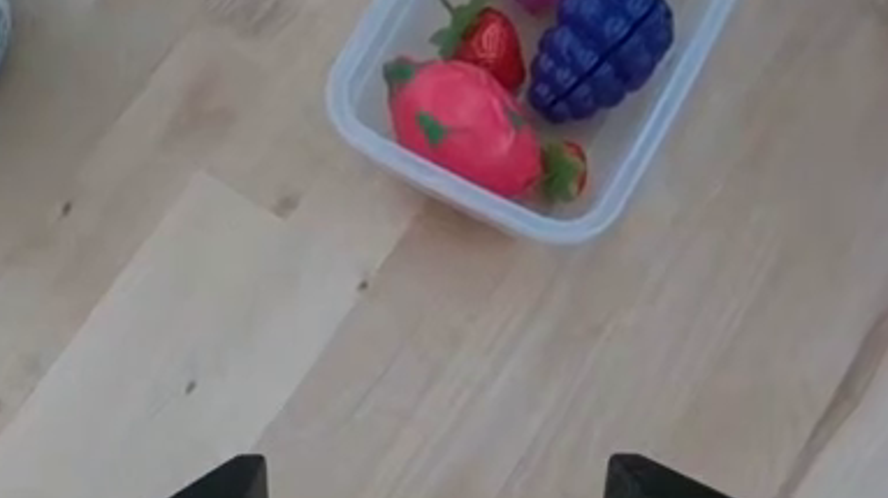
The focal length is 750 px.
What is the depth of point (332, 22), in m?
0.349
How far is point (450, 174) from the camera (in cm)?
27.7
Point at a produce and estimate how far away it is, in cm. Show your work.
Position in the image: (608, 42)
Edges: (559, 12), (636, 89)
Size in pixels = √((636 - 559)² + (89 - 12)²) = 109 px
Real size ≈ 4.4 cm
Distance = focal length × real size / size in pixels = 750 × 4.4 / 109 = 30.3 cm
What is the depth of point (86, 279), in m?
0.328
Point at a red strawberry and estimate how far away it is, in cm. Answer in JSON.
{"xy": [478, 35], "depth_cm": 31.0}
